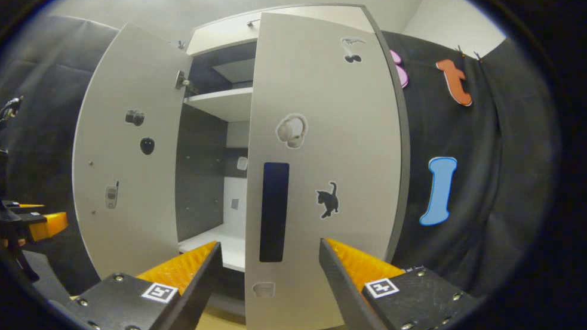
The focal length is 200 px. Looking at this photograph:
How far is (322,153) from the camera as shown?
0.253 metres

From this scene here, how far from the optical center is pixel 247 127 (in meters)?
0.641

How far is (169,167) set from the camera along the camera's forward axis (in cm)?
37.8

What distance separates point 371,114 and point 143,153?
0.429 meters

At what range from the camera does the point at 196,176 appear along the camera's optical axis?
1.639 ft

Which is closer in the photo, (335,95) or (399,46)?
(335,95)

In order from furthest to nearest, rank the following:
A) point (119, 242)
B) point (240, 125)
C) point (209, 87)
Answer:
point (240, 125), point (209, 87), point (119, 242)

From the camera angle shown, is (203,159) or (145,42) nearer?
(145,42)

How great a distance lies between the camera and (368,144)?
0.268 metres

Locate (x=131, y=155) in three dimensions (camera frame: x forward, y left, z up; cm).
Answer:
(26.9, 30.7, 2.1)

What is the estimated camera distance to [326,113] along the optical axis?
254mm

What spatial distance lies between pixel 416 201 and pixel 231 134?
0.732m

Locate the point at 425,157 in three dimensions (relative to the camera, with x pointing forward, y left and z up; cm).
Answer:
(57.7, -48.3, 3.0)

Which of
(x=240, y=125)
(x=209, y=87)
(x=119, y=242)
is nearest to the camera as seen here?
(x=119, y=242)

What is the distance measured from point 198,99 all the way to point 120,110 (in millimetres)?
209

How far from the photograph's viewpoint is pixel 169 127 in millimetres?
367

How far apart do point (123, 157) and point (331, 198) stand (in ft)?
1.214

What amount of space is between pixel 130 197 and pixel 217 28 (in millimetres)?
543

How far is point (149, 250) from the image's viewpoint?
29.6 cm

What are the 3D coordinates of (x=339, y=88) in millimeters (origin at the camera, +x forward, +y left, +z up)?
(259, -72, 128)

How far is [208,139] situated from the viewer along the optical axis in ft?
1.783

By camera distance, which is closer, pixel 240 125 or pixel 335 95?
pixel 335 95

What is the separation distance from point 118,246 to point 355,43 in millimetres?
622
